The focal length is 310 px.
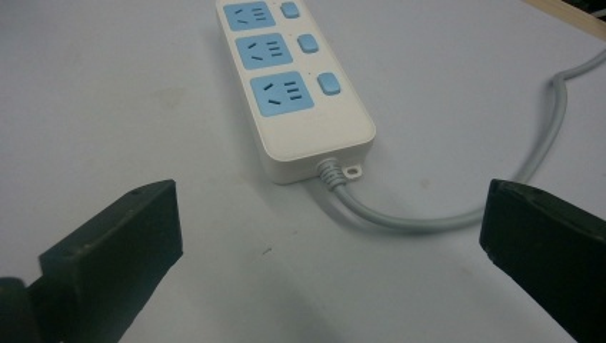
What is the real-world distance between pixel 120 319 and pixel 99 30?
0.894ft

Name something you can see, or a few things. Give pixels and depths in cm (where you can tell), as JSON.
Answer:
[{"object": "grey cable", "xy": [449, 225]}, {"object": "power strip", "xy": [293, 79], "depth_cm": 20.3}]

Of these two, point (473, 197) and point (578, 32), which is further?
point (578, 32)

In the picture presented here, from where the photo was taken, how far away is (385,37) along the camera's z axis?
0.281 m

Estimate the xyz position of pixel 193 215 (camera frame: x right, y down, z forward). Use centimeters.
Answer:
(-6.3, 2.6, 18.1)

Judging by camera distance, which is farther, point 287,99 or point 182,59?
point 182,59

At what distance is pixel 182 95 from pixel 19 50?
0.134 m

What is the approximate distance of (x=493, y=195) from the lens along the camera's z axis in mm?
84

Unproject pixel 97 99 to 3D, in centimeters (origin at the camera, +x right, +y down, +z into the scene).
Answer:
(-14.5, -5.1, 21.8)

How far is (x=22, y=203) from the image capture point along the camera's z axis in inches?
6.93

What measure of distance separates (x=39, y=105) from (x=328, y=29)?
23.1 centimetres

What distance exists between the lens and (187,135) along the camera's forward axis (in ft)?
0.684

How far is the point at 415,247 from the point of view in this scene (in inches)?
7.17

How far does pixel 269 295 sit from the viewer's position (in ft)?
0.533

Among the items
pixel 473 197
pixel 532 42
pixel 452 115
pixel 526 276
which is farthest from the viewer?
pixel 532 42

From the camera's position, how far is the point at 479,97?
0.824 ft

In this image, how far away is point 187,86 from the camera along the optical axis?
23.1 centimetres

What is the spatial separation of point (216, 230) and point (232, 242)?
11 millimetres
